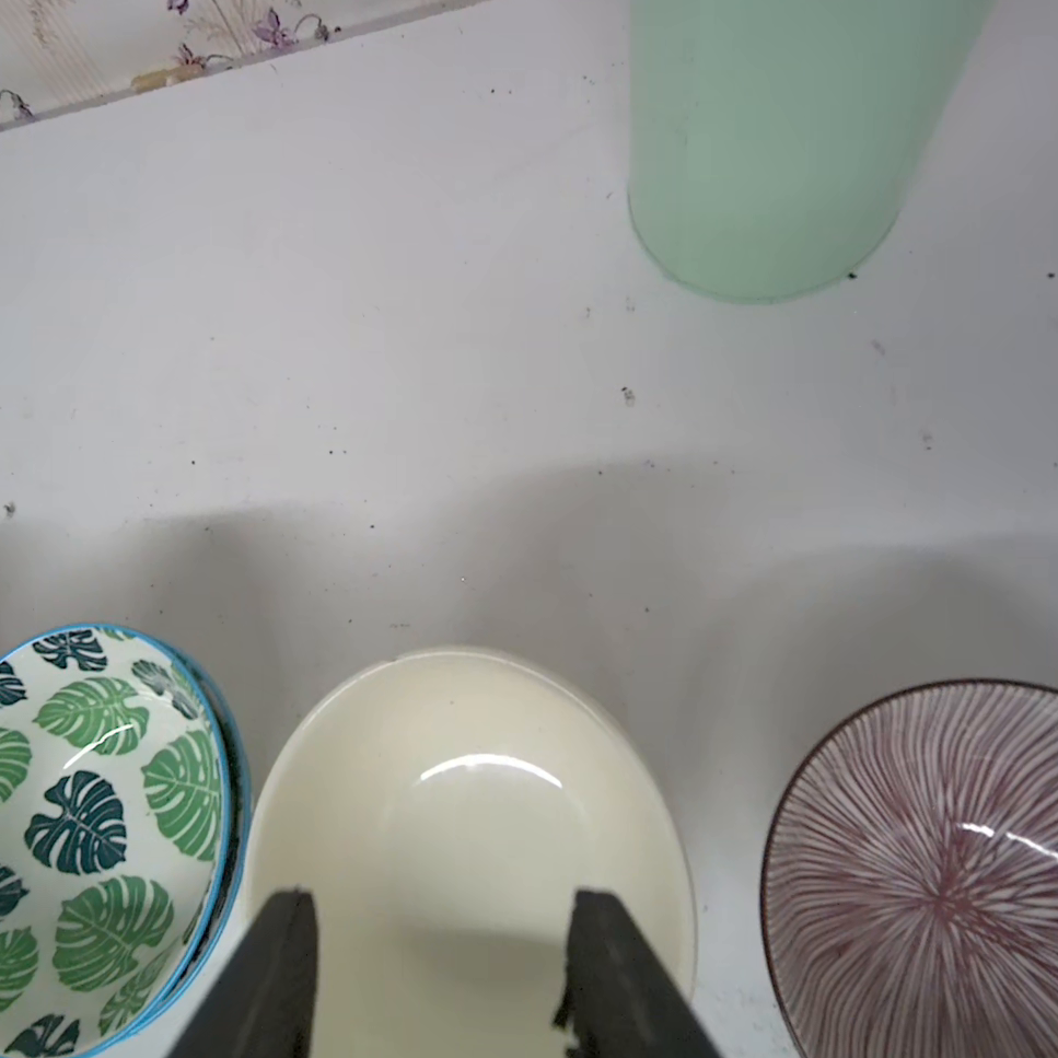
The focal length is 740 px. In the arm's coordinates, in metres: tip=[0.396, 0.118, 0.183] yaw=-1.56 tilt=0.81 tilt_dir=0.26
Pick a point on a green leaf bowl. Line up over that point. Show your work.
Green leaf bowl: at (81, 805)
Spot straight below the gripper: (545, 837)
Offset right in the image ≈ -0.179 m
Offset up in the image ≈ 0.005 m
Image right, in the arm's axes = (cos(yaw), sin(yaw)) = (cos(-1.56), sin(-1.56)) = (0.011, -1.000)
Image up, in the arm's axes = (-sin(yaw), cos(yaw)) = (1.000, 0.011)
Move = offset right * image right + offset up * image up = -0.179 * (0.011, -1.000) + 0.005 * (1.000, 0.011) = (0.003, 0.179) m
Goal = tip + move = (0.396, 0.118) + (0.003, 0.179) = (0.399, 0.297) m
Distance to move = sqrt(0.003^2 + 0.179^2) = 0.179 m
Already lined up (within 0.02 m)? 0.179 >= 0.02, so no
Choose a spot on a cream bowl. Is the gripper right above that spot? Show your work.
Cream bowl: at (460, 797)
Spot straight below the gripper: (545, 837)
Offset right in the image ≈ -0.026 m
Offset up in the image ≈ 0.010 m
Image right, in the arm's axes = (cos(yaw), sin(yaw)) = (cos(-1.56), sin(-1.56)) = (0.011, -1.000)
Image up, in the arm's axes = (-sin(yaw), cos(yaw)) = (1.000, 0.011)
Move = offset right * image right + offset up * image up = -0.026 * (0.011, -1.000) + 0.010 * (1.000, 0.011) = (0.010, 0.026) m
Goal = tip + move = (0.396, 0.118) + (0.010, 0.026) = (0.406, 0.144) m
Distance to move = sqrt(0.010^2 + 0.026^2) = 0.028 m
Lined up (within 0.02 m)? 0.028 >= 0.02, so no
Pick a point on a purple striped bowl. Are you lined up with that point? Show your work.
Purple striped bowl: at (1050, 969)
Spot straight below the gripper: (545, 837)
Offset right in the image ≈ 0.132 m
Offset up in the image ≈ -0.028 m
Image right, in the arm's axes = (cos(yaw), sin(yaw)) = (cos(-1.56), sin(-1.56)) = (0.011, -1.000)
Image up, in the arm's axes = (-sin(yaw), cos(yaw)) = (1.000, 0.011)
Move = offset right * image right + offset up * image up = 0.132 * (0.011, -1.000) + (-0.028) * (1.000, 0.011) = (-0.027, -0.132) m
Goal = tip + move = (0.396, 0.118) + (-0.027, -0.132) = (0.369, -0.014) m
Distance to move = sqrt((-0.027)^2 + (-0.132)^2) = 0.135 m
Lined up (within 0.02 m)? 0.135 >= 0.02, so no
